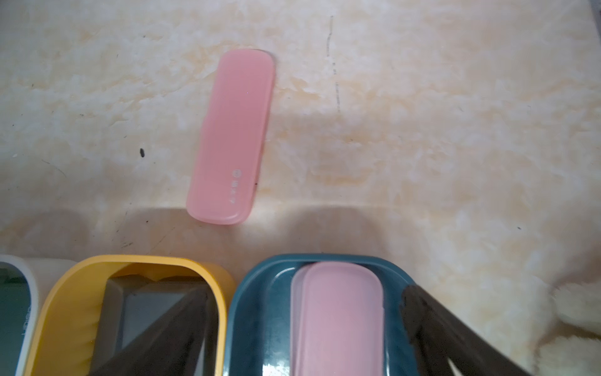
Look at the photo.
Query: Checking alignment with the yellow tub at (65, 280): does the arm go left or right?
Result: left
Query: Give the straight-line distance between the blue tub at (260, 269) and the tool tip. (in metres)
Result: around 0.098 m
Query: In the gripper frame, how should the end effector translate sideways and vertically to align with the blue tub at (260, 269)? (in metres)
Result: left 0.041 m; down 0.054 m
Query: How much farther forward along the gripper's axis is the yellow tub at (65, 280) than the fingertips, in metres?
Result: around 0.071 m
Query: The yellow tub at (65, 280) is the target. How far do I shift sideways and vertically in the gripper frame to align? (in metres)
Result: left 0.220 m; down 0.069 m
